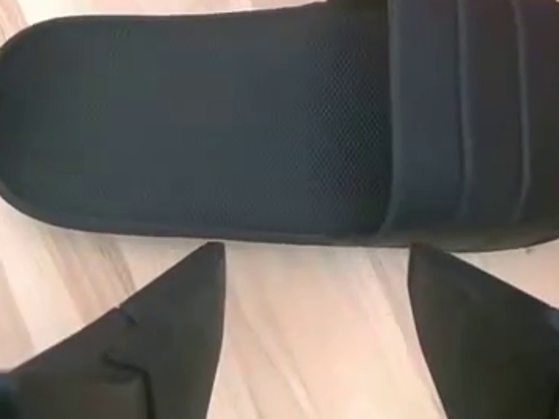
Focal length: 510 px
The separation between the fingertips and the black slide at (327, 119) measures 0.09 metres.
